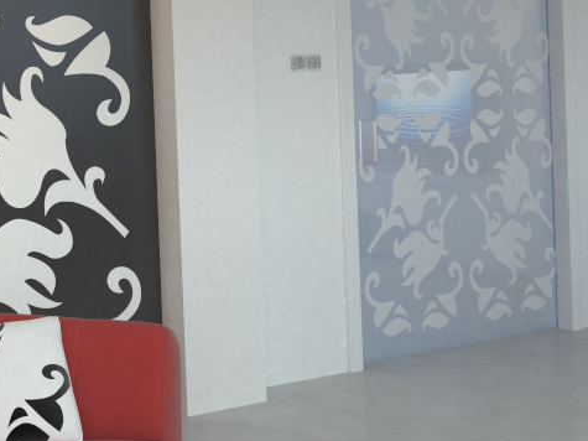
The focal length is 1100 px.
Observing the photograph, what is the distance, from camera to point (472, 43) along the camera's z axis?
5899 mm

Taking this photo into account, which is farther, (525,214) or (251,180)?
(525,214)

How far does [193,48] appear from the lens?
4.62m

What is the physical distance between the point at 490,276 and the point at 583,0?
1.62m

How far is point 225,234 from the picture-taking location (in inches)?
188

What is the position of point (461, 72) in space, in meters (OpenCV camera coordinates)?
(0.88, -0.78, 5.87)

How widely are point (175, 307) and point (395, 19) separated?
193cm

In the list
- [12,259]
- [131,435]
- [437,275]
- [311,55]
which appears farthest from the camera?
[437,275]

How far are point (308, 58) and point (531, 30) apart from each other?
1576mm

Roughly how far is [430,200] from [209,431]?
6.26 ft

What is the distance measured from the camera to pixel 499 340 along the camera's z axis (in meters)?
6.10

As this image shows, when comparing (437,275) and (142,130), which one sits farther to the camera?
(437,275)

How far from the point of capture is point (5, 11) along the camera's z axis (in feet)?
14.2

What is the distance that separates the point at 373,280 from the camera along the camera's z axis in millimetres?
5631

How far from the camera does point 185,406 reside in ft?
15.6

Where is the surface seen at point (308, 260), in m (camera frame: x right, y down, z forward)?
(0.07, 0.19, 5.29)

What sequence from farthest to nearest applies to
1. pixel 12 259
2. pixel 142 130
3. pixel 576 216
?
pixel 576 216 > pixel 142 130 > pixel 12 259

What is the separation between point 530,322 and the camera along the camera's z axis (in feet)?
20.6

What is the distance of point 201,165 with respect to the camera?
15.4 feet

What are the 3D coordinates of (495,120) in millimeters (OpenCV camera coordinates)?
(1078, -541, 6029)

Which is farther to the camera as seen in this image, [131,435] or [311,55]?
[311,55]

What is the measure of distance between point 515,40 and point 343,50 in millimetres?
1251

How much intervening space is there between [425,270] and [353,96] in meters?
1.05
